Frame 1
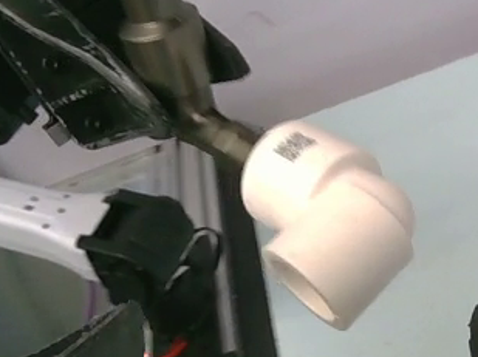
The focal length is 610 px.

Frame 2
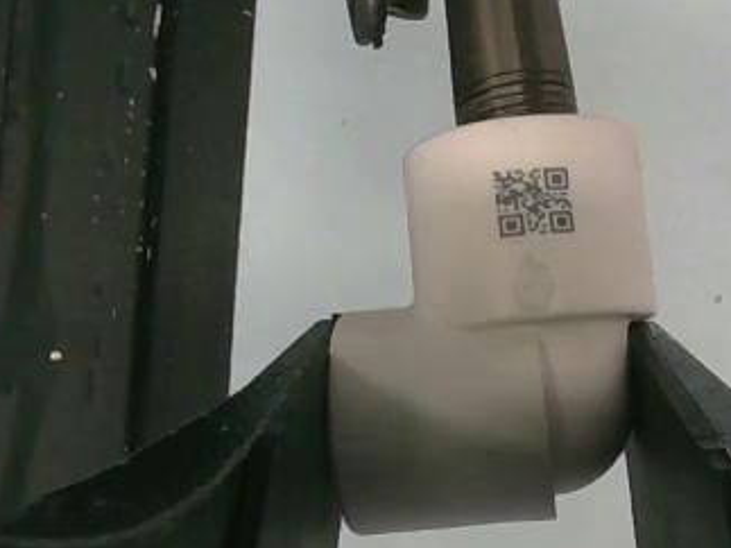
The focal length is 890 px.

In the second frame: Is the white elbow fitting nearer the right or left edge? right
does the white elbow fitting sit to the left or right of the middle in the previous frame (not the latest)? right
